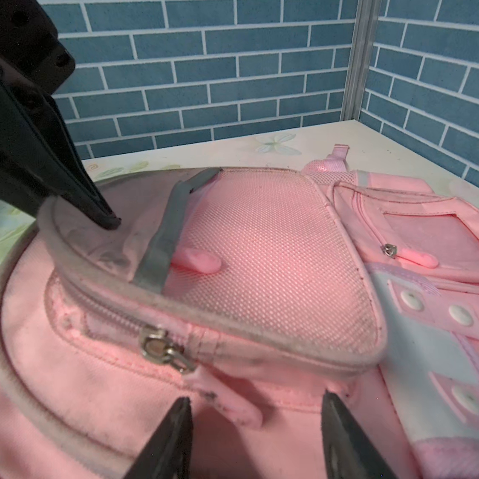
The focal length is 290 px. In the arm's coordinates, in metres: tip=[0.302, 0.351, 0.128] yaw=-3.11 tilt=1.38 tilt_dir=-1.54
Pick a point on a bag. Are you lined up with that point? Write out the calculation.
Bag: pixel (269, 287)
Going straight down, the gripper lands at: (248, 409)
Error right in the image ≈ 0.009 m
Error up in the image ≈ 0.048 m
Image right, in the arm's axes = (cos(yaw), sin(yaw)) = (cos(-3.11), sin(-3.11)) = (-1.000, -0.032)
Image up, in the arm's axes = (-sin(yaw), cos(yaw)) = (0.032, -1.000)
Move = error right × image right + error up × image up = 0.009 × (-1.000, -0.032) + 0.048 × (0.032, -1.000) = (-0.007, -0.048) m
Target = tip + move = (0.302, 0.351) + (-0.007, -0.048) = (0.295, 0.303) m
Distance to move = √((-0.007)² + (-0.048)²) = 0.049 m
Lined up (within 0.02 m)? 0.049 ≥ 0.02, so no
